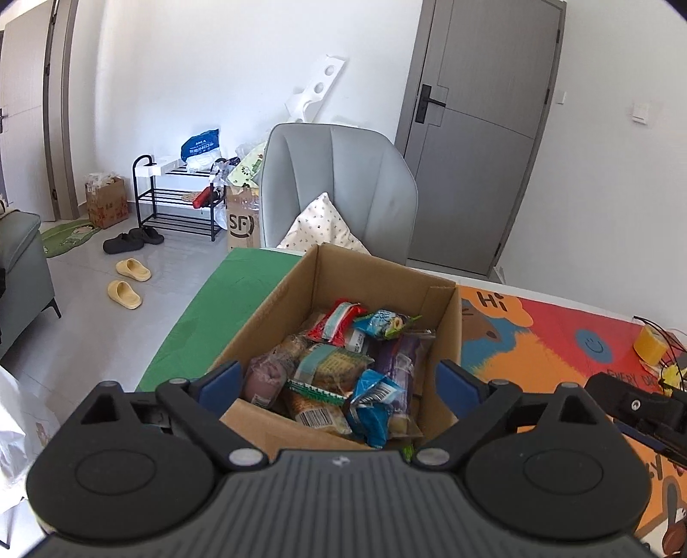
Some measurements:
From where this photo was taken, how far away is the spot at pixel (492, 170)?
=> Depth: 165.4 cm.
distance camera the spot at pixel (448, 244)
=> 196.4 cm from the camera.
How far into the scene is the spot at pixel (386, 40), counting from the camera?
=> 132.1 cm from the camera.
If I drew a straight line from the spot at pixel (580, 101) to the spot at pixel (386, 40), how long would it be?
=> My estimate is 107.3 cm.
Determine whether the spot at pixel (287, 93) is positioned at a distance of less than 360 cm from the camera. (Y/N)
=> Y
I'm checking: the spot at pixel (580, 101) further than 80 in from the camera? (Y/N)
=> N
